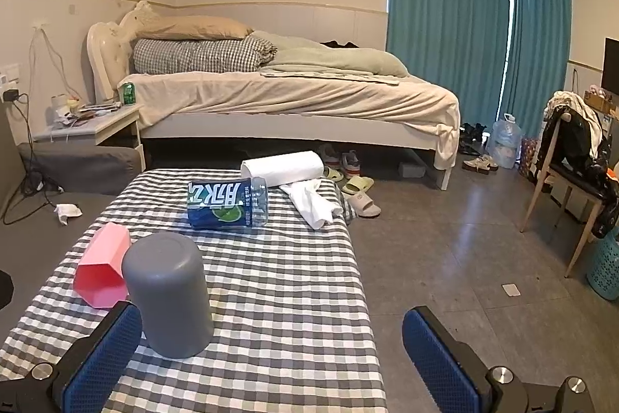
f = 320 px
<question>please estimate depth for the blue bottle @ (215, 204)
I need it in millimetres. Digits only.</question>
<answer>414</answer>
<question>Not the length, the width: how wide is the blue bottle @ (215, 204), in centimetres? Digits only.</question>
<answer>6.4</answer>
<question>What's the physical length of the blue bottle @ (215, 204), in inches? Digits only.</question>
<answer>4.2</answer>
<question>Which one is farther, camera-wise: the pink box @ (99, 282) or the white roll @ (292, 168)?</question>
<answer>white roll</answer>
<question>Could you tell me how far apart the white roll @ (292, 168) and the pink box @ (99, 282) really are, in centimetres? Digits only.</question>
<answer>37.2</answer>
